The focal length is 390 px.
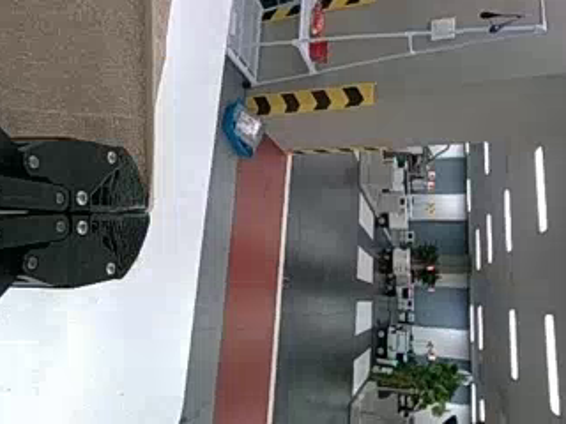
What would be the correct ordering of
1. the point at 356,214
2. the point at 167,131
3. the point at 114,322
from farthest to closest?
the point at 356,214, the point at 167,131, the point at 114,322

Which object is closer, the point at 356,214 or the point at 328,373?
the point at 328,373

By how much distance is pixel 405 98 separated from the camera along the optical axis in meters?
2.126

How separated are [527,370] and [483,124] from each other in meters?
5.948

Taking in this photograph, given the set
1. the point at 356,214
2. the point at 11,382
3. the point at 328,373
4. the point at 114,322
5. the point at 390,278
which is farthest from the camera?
the point at 390,278

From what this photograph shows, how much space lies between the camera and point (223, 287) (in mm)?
2243

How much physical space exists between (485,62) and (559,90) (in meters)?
0.408

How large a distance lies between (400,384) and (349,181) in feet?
15.300

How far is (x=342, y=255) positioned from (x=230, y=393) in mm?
3274

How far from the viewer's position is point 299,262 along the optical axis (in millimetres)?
3620

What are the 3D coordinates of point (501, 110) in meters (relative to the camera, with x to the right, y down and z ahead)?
(1.244, -0.580, 2.190)

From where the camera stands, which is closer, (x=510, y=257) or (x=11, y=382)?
(x=11, y=382)

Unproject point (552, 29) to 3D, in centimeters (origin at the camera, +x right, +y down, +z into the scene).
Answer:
(131.0, -89.0, 186.4)

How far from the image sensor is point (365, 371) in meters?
7.429

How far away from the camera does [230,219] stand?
231.5cm

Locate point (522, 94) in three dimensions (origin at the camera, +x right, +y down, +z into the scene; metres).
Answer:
(1.257, -0.618, 2.015)

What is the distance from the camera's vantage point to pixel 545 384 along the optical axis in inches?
217.82

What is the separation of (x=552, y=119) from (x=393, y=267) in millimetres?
8881

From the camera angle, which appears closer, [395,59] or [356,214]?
[395,59]

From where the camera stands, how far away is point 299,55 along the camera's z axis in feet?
7.725

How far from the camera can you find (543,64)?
185.0 cm

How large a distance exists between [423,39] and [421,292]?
12.775m

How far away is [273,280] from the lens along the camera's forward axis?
2.996 m
